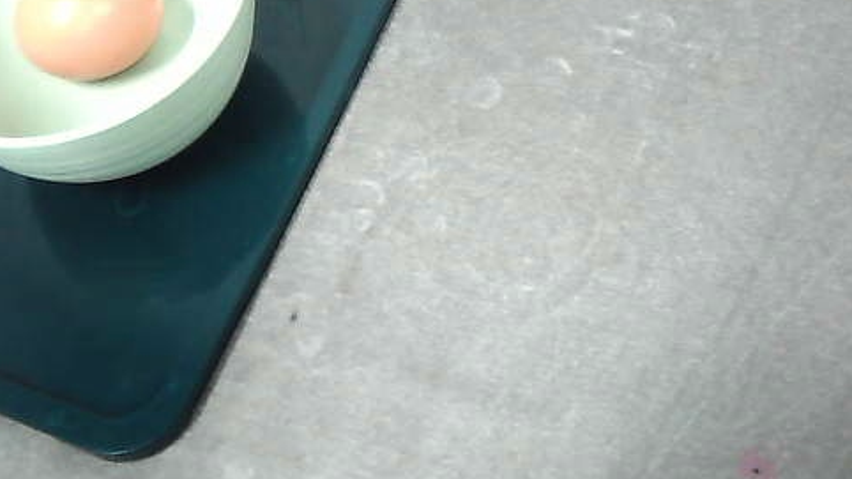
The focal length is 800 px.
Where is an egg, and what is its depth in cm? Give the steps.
Location: (89, 18)
Endpoints: (15, 19), (161, 19)
Apparent span = 161 - 15 = 146 px
Real span ≈ 5.7 cm
Depth = focal length * real span / apparent span = 800 * 5.7 / 146 = 31.2 cm
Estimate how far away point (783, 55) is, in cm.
30.0
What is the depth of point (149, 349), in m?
0.29
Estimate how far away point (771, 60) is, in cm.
30.0
